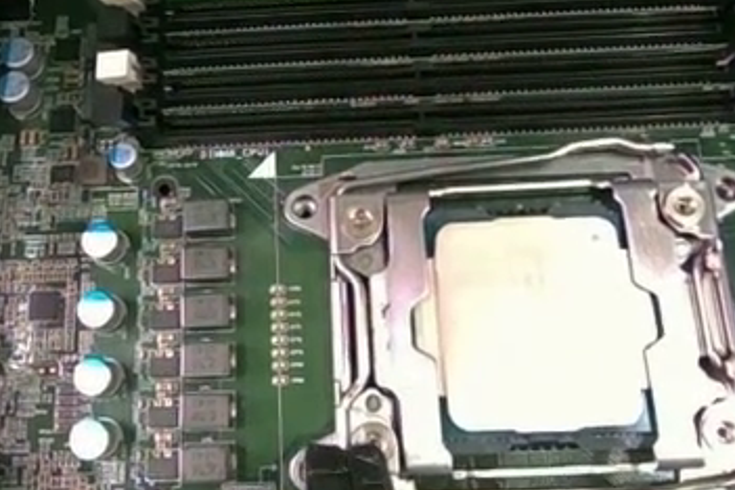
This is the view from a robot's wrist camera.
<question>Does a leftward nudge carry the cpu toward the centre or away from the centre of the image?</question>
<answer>toward the centre</answer>
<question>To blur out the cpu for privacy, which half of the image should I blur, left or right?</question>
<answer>right</answer>
